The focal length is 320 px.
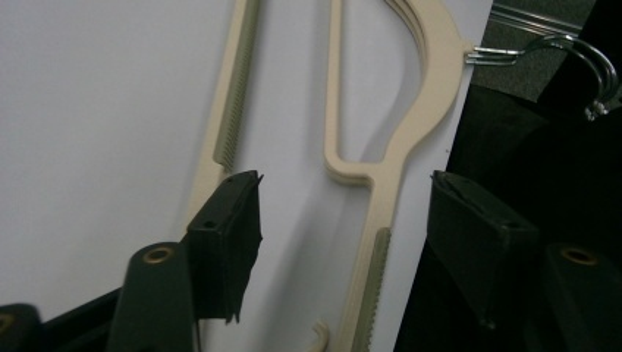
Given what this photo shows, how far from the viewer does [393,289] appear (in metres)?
0.136

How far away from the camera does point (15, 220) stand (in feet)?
0.490

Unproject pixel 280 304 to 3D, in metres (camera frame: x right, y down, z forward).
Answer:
(-0.013, 0.054, 0.135)

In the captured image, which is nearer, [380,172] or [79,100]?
[380,172]

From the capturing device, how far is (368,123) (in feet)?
0.550

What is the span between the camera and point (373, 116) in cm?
16.9

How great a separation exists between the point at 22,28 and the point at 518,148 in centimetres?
35.7

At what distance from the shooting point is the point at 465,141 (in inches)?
10.16

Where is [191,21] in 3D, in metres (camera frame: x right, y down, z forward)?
(-0.075, -0.097, 0.197)

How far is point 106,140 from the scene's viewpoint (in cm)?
16.6

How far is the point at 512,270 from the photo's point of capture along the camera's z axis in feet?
0.225

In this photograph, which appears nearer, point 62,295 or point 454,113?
point 62,295

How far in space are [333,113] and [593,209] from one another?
0.450ft

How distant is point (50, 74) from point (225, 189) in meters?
0.172

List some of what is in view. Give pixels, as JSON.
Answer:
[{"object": "metal hook", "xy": [556, 41]}]

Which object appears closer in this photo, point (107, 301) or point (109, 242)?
point (107, 301)

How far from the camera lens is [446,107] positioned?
16.5 cm

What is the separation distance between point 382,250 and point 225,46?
146 mm
